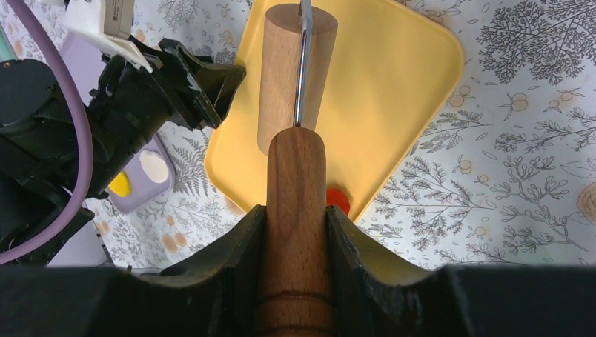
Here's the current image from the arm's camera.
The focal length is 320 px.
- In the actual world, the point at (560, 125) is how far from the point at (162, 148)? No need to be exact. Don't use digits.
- fifty centimetres
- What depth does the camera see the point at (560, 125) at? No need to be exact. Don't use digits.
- twenty-six centimetres
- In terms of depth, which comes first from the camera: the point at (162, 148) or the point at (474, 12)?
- the point at (474, 12)
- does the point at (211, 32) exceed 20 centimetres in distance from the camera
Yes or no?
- yes
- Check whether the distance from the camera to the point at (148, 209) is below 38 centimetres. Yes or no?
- no
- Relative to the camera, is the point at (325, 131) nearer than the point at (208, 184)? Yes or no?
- yes
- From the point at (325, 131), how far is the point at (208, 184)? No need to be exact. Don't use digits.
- twenty-two centimetres
